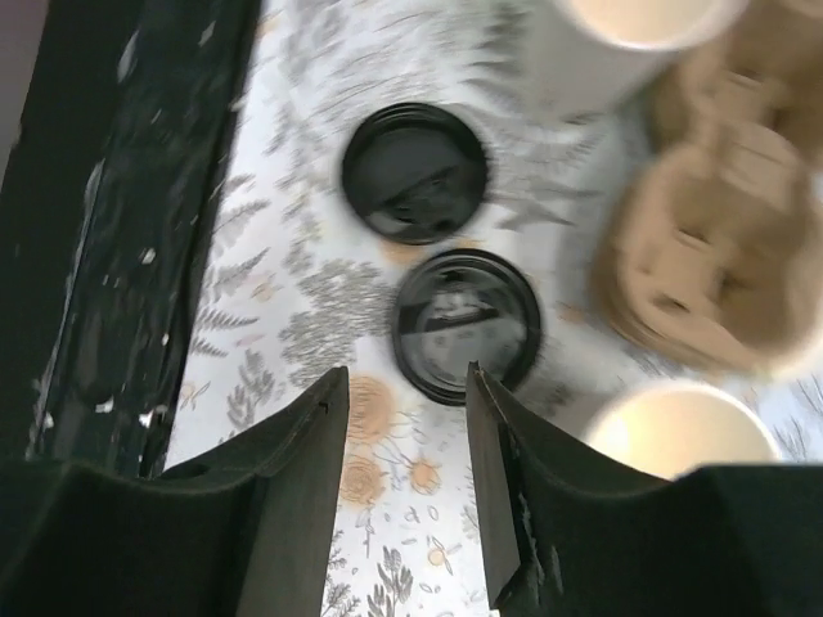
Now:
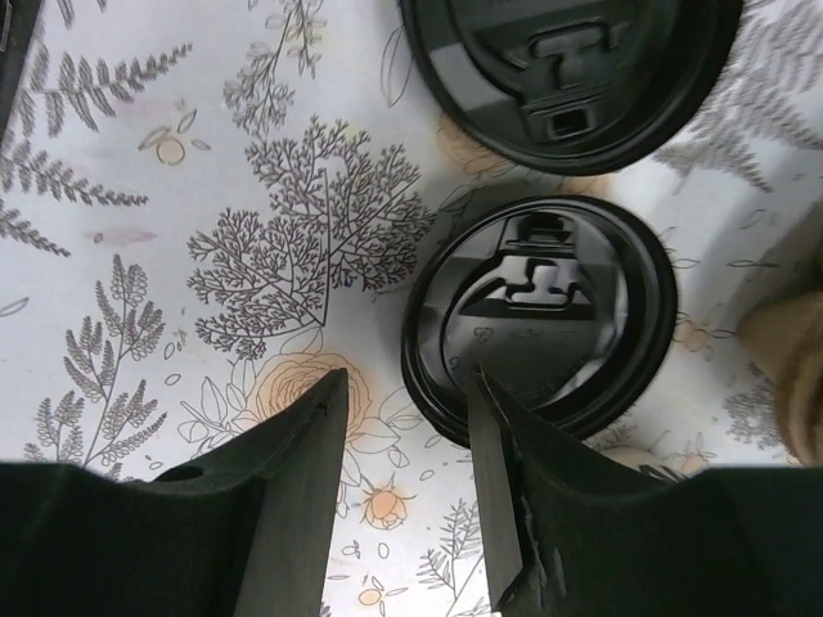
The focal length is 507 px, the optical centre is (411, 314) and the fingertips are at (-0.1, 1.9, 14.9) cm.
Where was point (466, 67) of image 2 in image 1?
[384, 218]
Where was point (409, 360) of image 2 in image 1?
[403, 366]
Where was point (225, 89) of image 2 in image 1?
[284, 261]
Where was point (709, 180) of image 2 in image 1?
[533, 229]
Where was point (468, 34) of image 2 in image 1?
[380, 204]
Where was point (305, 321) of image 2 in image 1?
[345, 361]
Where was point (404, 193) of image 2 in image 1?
[376, 282]
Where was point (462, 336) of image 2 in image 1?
[429, 345]
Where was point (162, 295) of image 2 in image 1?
[271, 365]
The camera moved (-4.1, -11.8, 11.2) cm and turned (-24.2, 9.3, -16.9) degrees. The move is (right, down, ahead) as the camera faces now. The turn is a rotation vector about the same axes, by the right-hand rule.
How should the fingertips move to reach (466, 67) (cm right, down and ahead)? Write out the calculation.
Match in image 1: (384, 218)
Lens distortion: small
With the camera's turn undone = (384, 218) rotated by (24.2, -9.3, 16.9) degrees = (359, -61)
Shift in y = -61 - 67 = -128 px
Pixels from centre = -61 - 314 = -375 px
Depth = (focal length * move down - pixels from centre * move ahead) / shift = (507 * (-11.8) - (-375) * 11.2) / (-128) = (-5982.6 - (-4200)) / (-128) = -1782.6 / (-128) = 13.9 cm
Right of the camera = (x - centre x) * depth / focal length = (466 - 411) * 13.9 / 507 = 1.5 cm
Down from the camera = (y - centre y) * depth / focal length = (67 - 314) * 13.9 / 507 = -6.8 cm
Offset = (right, down, depth) - fingertips = (1.5, -6.8, 13.9) - (-0.1, 1.9, 14.9) = (1.6, -8.7, -1.0) cm
If I closed now, would that point be between the fingertips? no
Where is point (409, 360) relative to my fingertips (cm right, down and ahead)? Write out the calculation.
Match in image 1: (403, 366)
Lens distortion: small
With the camera's turn undone = (403, 366) rotated by (24.2, -9.3, 16.9) degrees = (335, 130)
Shift in y = 130 - 360 = -230 px
Pixels from centre = 130 - 314 = -184 px
Depth = (focal length * move down - pixels from centre * move ahead) / shift = (507 * (-11.8) - (-184) * 11.2) / (-230) = (-5982.6 - (-2060.8)) / (-230) = -3921.8 / (-230) = 17.1 cm
Right of the camera = (x - centre x) * depth / focal length = (409 - 411) * 17.1 / 507 = -0.1 cm
Down from the camera = (y - centre y) * depth / focal length = (360 - 314) * 17.1 / 507 = 1.6 cm
Offset = (right, down, depth) - fingertips = (-0.1, 1.6, 17.1) - (-0.1, 1.9, 14.9) = (0.0, -0.3, 2.2) cm
If I closed now, would that point be between the fingertips? no
